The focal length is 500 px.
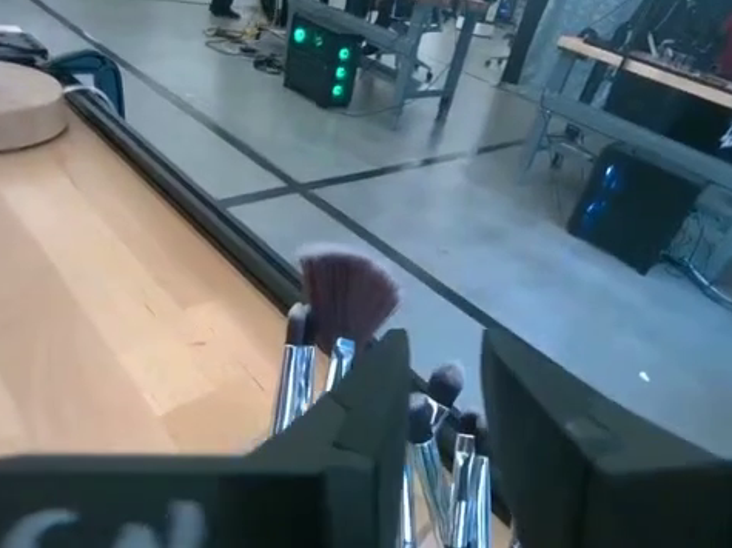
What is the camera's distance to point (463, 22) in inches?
155.98

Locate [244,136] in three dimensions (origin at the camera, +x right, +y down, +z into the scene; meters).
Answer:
(-0.673, -0.766, 2.798)

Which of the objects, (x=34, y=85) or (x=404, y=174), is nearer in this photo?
(x=34, y=85)

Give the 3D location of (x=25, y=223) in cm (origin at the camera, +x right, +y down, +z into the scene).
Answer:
(-23.5, -3.5, 35.2)

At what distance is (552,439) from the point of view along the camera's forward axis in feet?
0.217

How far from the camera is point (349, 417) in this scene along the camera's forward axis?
0.065m

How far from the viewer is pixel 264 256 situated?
0.356m

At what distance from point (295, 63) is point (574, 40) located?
182.2cm

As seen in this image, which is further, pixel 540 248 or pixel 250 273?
pixel 540 248

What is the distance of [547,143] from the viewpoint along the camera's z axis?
342.4 centimetres

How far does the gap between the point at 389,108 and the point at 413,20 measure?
2.191 ft

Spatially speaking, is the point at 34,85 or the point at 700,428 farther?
the point at 700,428

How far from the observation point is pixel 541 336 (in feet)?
6.238

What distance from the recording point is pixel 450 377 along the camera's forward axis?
0.495 feet

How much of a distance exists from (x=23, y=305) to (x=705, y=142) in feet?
10.070

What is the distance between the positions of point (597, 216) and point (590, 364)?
46.85 inches

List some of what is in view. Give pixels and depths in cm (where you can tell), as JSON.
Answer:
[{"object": "black frame rail", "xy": [190, 197], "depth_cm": 40.0}, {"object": "brushes", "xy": [435, 400]}]

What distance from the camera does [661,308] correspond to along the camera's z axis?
7.520 ft
